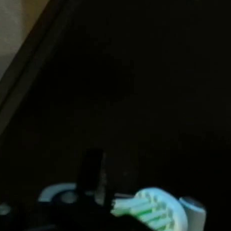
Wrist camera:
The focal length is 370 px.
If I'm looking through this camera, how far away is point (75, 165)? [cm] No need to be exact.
It's 20 centimeters away.
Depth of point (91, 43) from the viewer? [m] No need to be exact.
I'd estimate 0.18 meters.
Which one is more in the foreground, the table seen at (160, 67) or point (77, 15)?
Point (77, 15) is nearer the lens.
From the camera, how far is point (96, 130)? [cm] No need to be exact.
Point (96, 130) sits about 20 centimeters away.
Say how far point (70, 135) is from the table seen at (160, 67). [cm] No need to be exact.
I'd say 6 centimeters.
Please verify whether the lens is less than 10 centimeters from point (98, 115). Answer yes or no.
No.
